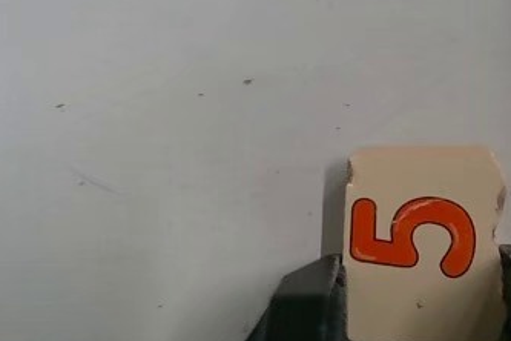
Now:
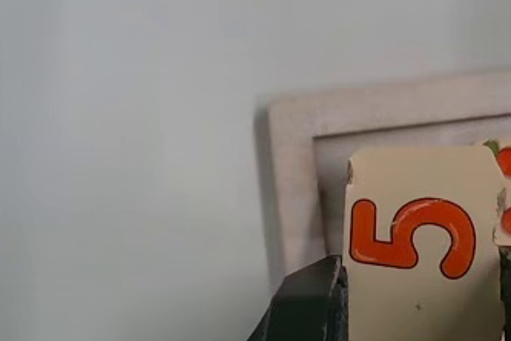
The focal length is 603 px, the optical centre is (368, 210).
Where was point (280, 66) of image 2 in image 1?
out of view
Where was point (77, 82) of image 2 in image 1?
out of view
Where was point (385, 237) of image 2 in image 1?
moved
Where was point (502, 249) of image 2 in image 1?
on the gripper
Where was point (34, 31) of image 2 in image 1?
out of view
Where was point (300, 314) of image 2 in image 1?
on the gripper
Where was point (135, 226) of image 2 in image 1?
out of view
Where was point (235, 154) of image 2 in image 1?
out of view
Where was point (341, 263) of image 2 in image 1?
on the gripper
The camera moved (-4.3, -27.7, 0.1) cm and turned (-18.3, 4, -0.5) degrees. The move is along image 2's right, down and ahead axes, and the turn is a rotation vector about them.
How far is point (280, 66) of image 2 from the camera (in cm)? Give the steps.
Same point in image 1: out of view, so can't triangulate
Estimated depth: about 11.8 cm
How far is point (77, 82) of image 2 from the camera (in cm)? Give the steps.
Same point in image 1: out of view, so can't triangulate
Estimated depth: about 11.6 cm
